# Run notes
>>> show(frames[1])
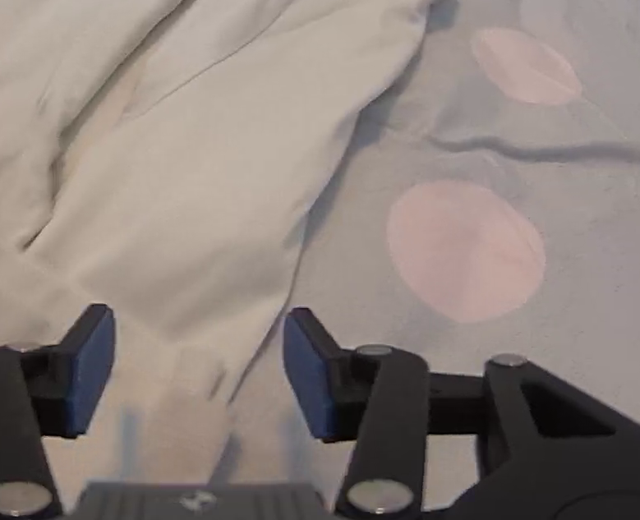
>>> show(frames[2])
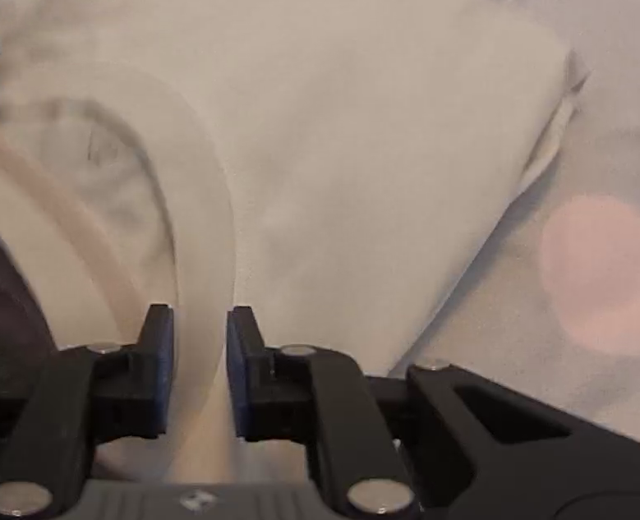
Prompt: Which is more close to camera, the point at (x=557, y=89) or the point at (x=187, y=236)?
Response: point at (x=187, y=236)

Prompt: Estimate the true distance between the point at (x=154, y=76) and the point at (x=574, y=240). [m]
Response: 0.180

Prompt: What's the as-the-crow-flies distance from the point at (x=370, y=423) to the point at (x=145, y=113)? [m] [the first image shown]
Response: 0.207

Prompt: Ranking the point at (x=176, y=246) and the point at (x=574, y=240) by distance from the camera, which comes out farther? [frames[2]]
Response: point at (x=574, y=240)

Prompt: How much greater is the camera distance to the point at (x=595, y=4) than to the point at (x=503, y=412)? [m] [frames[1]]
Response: 0.321

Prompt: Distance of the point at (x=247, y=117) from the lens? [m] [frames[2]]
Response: 0.216

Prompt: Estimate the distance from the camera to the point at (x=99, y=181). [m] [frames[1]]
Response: 0.229

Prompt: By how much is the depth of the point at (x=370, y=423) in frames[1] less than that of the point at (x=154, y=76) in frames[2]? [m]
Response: 0.146

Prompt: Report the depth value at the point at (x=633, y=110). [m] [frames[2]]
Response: 0.276

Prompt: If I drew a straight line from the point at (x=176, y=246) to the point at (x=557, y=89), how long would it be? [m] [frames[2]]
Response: 0.169

